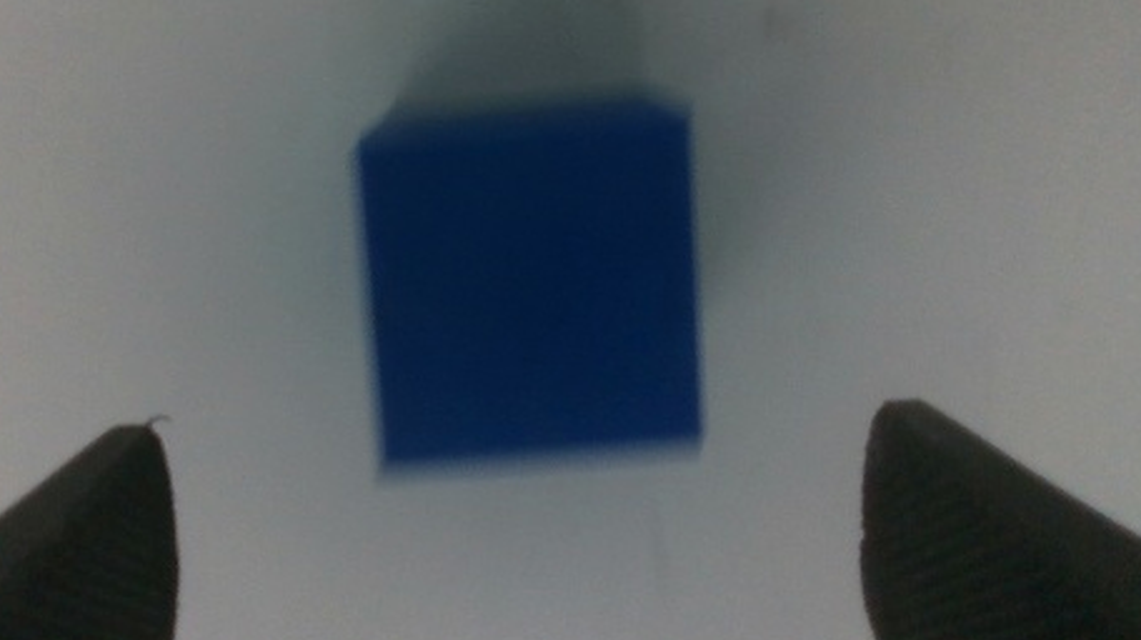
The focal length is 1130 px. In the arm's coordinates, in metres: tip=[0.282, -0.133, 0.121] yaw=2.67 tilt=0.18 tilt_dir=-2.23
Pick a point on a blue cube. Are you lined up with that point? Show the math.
Blue cube: pixel (524, 203)
Spot straight below the gripper: (496, 338)
Error right in the image: about 0.005 m
Error up in the image: about 0.021 m
Image right, in the arm's axes = (cos(yaw), sin(yaw)) = (cos(2.67), sin(2.67)) = (-0.891, 0.454)
Image up, in the arm's axes = (-sin(yaw), cos(yaw)) = (-0.454, -0.891)
Move = error right * image right + error up * image up = 0.005 * (-0.891, 0.454) + 0.021 * (-0.454, -0.891) = (-0.014, -0.016) m
Goal = tip + move = (0.282, -0.133) + (-0.014, -0.016) = (0.268, -0.149) m
Length of the move = sqrt((-0.014)^2 + (-0.016)^2) = 0.021 m
Lined up (within 0.02 m)? 0.021 >= 0.02, so no
